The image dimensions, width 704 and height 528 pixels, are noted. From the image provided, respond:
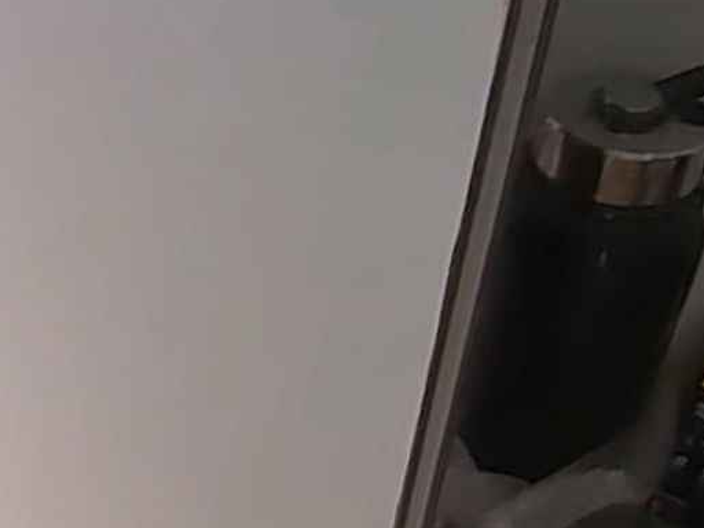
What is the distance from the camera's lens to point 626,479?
494 millimetres

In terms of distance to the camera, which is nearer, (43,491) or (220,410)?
(220,410)

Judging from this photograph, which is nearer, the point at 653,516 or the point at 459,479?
the point at 459,479

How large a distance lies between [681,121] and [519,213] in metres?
0.071

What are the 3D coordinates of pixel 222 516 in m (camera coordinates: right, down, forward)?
(-0.054, 0.104, 0.452)

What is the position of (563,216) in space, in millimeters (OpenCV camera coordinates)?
(86, -19, 473)

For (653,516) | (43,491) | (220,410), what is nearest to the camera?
(220,410)

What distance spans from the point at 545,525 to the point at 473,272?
17.5cm

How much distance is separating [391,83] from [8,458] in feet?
0.888

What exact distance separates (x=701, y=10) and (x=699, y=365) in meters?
0.170

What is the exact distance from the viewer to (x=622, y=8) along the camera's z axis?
48.2 cm

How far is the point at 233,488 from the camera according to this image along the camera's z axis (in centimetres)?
44.6

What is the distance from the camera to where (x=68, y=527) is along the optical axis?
18.97 inches

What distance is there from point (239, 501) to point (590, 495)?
0.508 ft

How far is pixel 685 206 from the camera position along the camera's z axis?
46.2 centimetres

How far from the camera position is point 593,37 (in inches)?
19.41

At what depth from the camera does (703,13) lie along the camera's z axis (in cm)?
48.2

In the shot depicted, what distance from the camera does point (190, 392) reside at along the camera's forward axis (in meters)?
0.447

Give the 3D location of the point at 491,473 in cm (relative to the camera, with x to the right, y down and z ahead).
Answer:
(6.3, 9.7, 52.3)

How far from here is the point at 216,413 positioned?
0.441 meters

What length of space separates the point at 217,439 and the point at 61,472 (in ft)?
0.289

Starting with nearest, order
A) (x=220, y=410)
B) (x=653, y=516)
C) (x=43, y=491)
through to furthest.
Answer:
(x=220, y=410) < (x=43, y=491) < (x=653, y=516)

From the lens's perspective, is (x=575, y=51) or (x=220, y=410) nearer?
(x=220, y=410)
